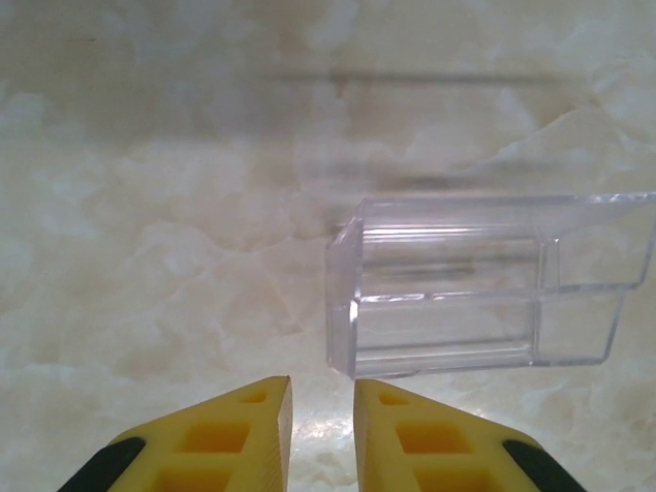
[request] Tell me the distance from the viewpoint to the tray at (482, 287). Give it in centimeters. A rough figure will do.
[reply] 20 cm
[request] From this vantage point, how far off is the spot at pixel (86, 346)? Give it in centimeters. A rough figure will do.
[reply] 18 cm
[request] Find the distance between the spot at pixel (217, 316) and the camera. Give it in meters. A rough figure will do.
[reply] 0.18 m
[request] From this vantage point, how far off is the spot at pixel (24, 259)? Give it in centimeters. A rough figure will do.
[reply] 17 cm
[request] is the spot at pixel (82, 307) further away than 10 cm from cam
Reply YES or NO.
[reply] YES
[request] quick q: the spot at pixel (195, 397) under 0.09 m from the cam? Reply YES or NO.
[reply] NO
